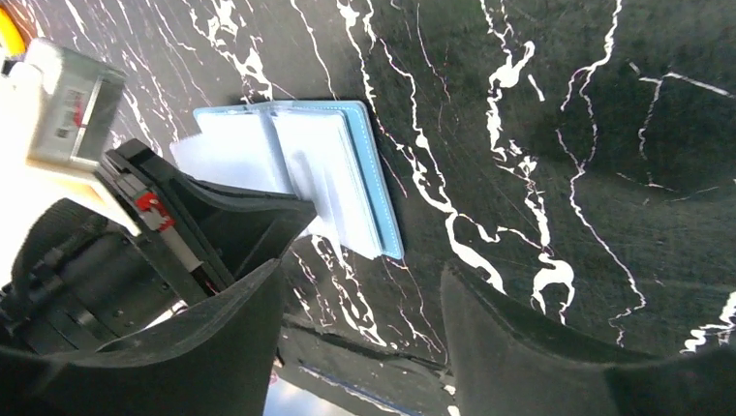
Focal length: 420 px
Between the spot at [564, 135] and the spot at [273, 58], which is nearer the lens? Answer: spot at [564, 135]
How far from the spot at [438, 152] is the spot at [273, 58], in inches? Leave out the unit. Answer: 4.5
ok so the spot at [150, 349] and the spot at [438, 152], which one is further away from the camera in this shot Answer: spot at [438, 152]
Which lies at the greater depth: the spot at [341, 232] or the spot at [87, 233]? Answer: spot at [341, 232]
